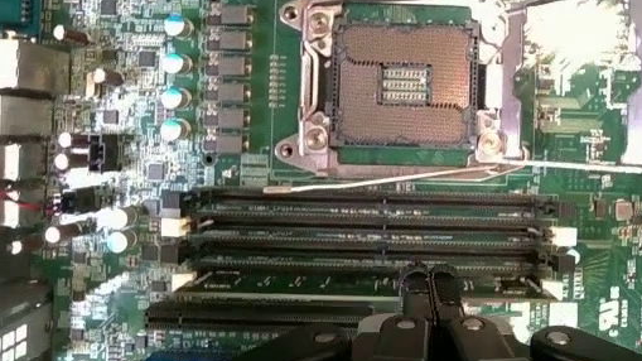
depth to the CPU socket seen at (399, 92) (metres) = 0.201
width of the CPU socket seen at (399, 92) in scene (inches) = 2.3
